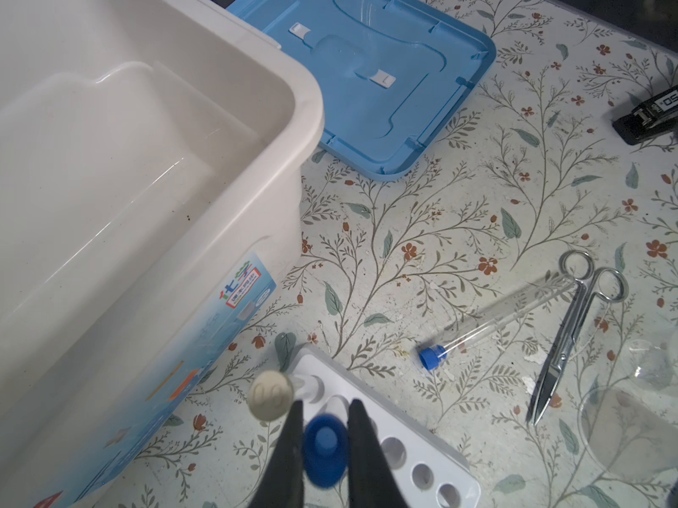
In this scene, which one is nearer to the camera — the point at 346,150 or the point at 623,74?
the point at 346,150

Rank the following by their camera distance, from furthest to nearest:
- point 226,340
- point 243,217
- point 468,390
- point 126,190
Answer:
point 126,190 > point 468,390 > point 226,340 > point 243,217

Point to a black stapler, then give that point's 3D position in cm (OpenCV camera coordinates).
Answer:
(663,109), at (32.5, -13.6, 30.2)

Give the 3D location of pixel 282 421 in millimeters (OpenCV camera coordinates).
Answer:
(-48, 133, 239)

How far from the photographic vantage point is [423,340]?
0.262m

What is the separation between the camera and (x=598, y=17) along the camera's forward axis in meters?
0.447

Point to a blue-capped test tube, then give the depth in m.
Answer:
(326, 444), 0.084 m

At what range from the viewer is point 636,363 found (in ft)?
0.843

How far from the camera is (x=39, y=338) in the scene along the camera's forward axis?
256 mm

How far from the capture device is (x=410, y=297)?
0.275m

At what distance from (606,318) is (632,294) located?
0.036 m

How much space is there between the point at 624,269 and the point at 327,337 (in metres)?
0.289

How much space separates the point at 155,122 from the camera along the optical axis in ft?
0.894

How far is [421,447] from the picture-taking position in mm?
193

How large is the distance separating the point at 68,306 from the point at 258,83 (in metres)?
0.284

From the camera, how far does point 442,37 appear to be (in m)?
0.378

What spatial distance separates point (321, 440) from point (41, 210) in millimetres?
312

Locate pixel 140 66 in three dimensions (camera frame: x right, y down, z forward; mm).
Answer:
(-166, -147, 230)

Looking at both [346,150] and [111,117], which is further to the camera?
[346,150]
